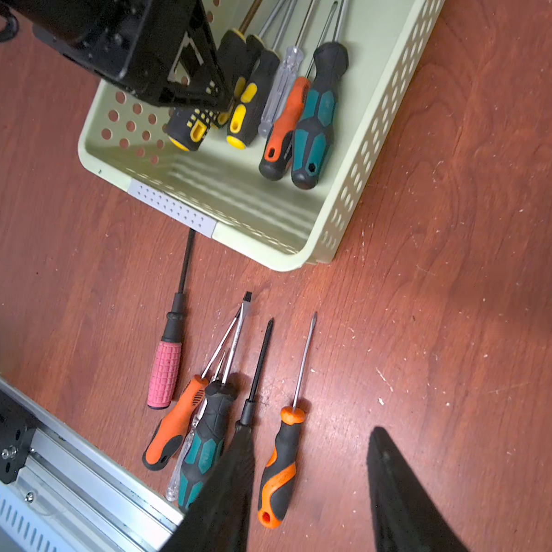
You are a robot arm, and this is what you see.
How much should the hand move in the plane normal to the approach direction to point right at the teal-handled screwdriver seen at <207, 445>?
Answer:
It's 9.1 centimeters to the left and 14.4 centimeters down.
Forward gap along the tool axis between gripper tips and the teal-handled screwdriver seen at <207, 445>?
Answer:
10.5 centimeters.
